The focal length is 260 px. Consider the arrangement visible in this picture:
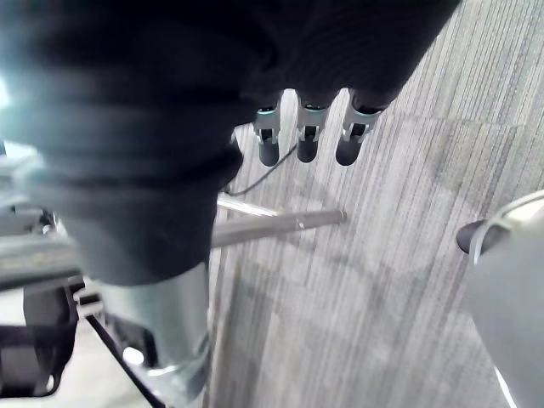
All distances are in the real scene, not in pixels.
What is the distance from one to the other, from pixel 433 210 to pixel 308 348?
480 mm

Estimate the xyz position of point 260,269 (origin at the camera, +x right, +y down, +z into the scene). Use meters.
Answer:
(-0.013, 0.177, 0.805)

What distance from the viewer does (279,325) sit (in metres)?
0.770

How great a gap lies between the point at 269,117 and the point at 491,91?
547mm

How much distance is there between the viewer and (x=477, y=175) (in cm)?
47.9

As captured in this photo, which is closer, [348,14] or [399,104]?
[348,14]

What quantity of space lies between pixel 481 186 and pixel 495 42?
0.259 m

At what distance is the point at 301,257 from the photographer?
0.717 meters

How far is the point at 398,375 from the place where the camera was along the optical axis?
1.897 ft

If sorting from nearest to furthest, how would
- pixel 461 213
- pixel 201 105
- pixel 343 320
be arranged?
pixel 201 105, pixel 461 213, pixel 343 320

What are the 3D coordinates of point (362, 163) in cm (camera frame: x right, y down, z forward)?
(23.1, -11.8, 60.7)

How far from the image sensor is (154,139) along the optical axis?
5.1cm

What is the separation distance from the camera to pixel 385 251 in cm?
58.3

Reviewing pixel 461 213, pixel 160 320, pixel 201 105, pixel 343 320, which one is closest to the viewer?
pixel 201 105

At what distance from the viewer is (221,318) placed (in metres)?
0.909

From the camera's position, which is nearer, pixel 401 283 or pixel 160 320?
pixel 160 320

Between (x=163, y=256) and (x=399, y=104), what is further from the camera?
(x=399, y=104)

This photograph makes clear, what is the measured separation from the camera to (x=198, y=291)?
0.276ft

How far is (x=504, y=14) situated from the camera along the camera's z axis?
0.443 m

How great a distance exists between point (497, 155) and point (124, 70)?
612 mm

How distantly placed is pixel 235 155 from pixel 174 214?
22 millimetres

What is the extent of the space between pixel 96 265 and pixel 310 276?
67.3 cm

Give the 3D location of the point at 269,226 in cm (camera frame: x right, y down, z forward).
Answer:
(1.0, 2.5, 50.3)
